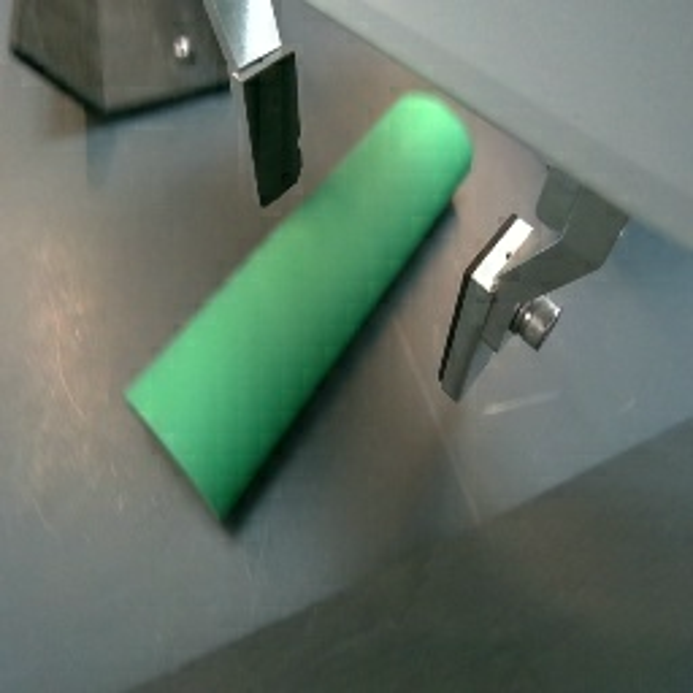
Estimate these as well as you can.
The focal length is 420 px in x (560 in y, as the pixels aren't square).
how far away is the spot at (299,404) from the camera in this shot about 13.7 cm
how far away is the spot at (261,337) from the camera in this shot about 12.8 cm
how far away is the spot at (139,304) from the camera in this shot about 17.1 cm
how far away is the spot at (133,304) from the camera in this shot about 17.1 cm
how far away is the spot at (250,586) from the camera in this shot about 12.5 cm
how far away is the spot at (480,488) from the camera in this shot about 13.7 cm
